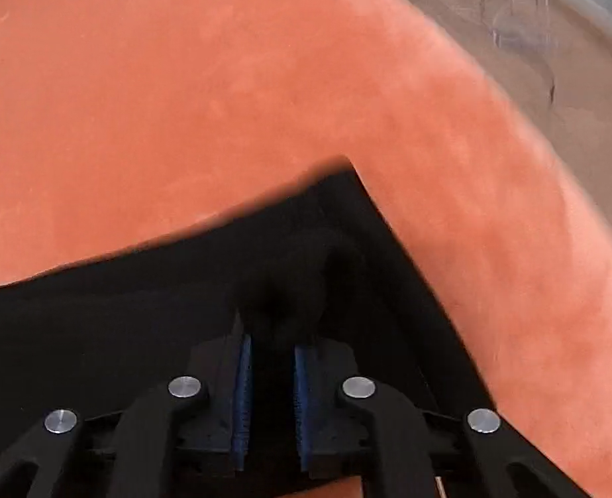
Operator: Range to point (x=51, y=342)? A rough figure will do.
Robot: 17 cm
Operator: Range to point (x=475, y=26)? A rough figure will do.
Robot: 91 cm
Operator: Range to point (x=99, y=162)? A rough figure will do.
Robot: 24 cm
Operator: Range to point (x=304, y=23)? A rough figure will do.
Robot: 25 cm
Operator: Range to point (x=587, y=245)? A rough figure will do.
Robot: 14 cm
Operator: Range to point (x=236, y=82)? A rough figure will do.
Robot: 24 cm
